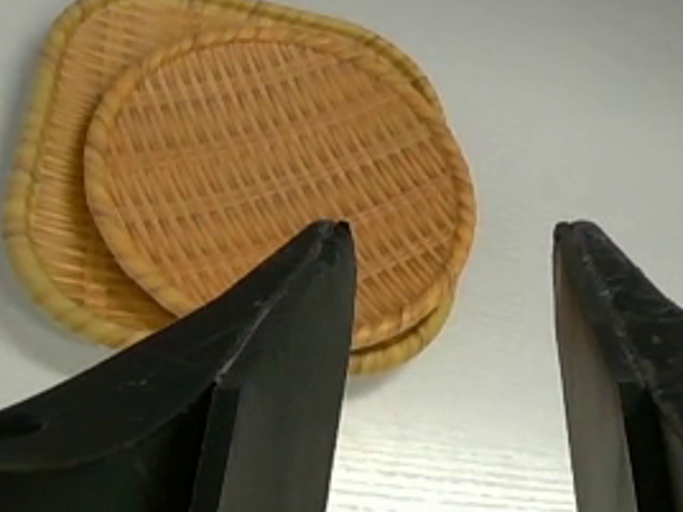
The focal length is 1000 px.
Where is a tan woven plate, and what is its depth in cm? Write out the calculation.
Location: (240, 138)
Edge pixels: (88, 142), (473, 216)
Size in pixels = √((473 - 88)² + (216 - 142)²) = 392 px
Real size ≈ 17.2 cm
Distance = focal length × real size / size in pixels = 1000 × 17.2 / 392 = 43.9 cm
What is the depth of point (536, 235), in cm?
52.6
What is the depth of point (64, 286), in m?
0.376
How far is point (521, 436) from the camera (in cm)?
44.8
